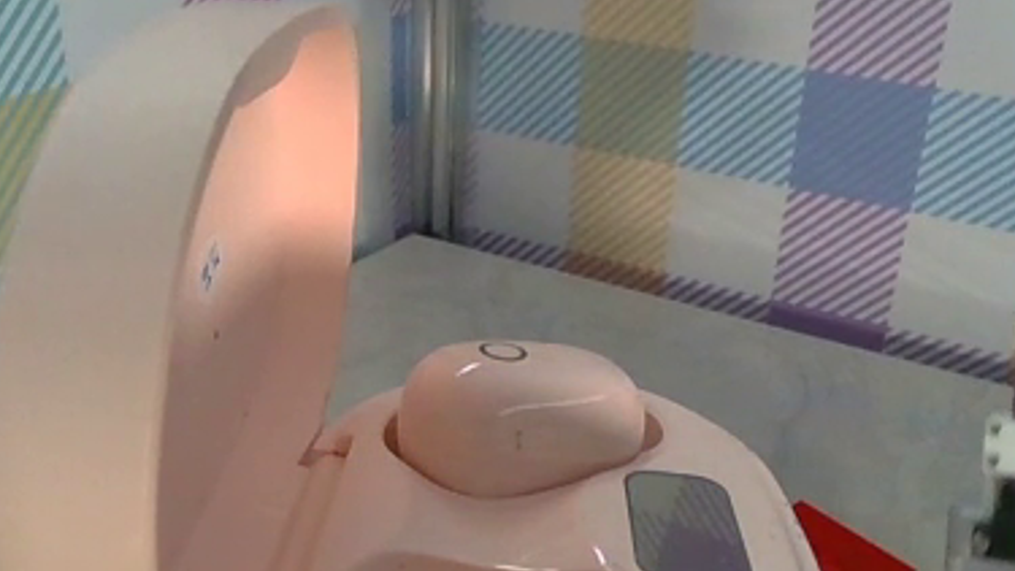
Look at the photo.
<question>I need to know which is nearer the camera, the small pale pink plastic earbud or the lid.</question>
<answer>lid</answer>
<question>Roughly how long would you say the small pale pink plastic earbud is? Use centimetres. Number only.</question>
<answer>2.2</answer>
